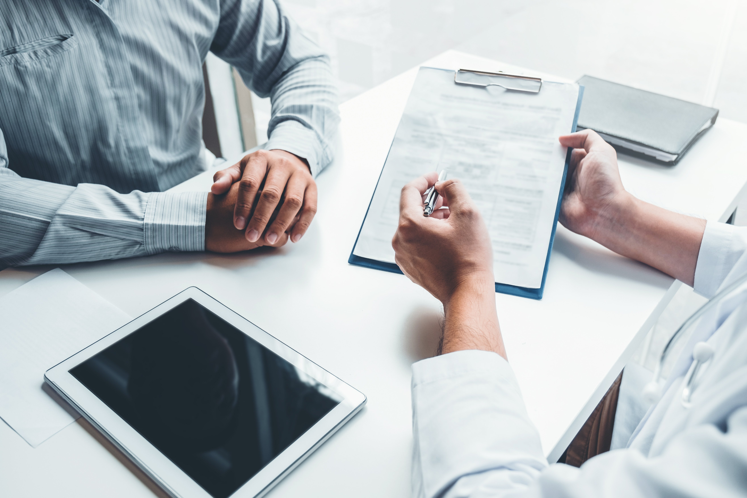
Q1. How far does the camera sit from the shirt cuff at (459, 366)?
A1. 23.2in

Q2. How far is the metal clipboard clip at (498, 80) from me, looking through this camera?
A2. 33.6in

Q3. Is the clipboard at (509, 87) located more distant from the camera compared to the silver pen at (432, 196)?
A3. yes

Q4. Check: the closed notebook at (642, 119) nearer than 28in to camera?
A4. no

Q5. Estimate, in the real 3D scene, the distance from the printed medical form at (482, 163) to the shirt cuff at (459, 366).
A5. 11.7in

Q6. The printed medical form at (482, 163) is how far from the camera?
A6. 31.4in

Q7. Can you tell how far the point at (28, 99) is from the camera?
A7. 32.6in

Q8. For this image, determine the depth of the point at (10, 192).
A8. 29.0in

